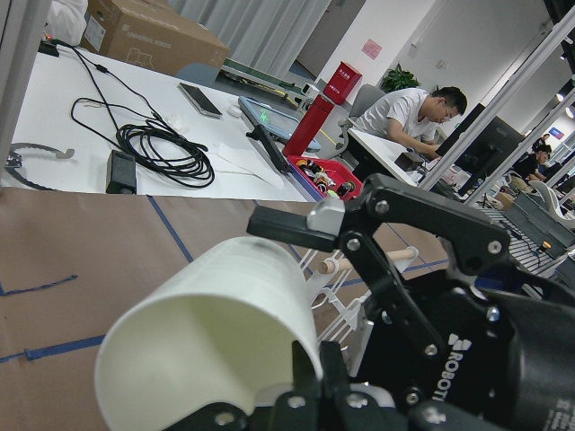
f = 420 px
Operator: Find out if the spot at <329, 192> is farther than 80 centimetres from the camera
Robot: Yes.
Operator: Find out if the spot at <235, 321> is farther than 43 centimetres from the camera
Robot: No.
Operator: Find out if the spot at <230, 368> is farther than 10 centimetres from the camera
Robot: Yes.
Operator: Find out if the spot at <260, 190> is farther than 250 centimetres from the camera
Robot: No.
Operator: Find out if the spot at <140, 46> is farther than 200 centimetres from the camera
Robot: Yes.
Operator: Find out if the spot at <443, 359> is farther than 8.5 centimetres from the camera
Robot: Yes.
